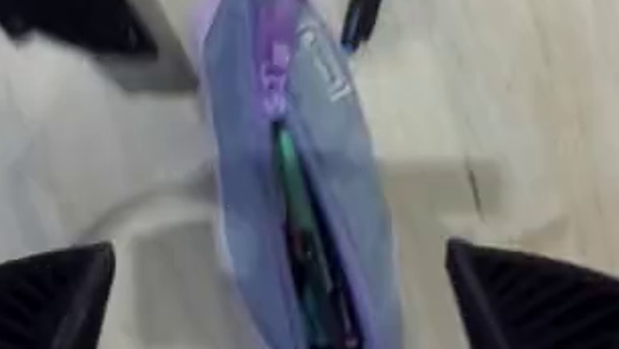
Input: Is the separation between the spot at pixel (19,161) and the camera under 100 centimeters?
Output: Yes
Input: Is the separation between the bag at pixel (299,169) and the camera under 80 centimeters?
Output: Yes
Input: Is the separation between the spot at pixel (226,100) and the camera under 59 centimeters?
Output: Yes
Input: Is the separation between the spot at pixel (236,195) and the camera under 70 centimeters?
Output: Yes
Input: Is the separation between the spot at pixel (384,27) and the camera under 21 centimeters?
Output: No
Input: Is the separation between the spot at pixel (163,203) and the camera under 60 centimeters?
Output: Yes
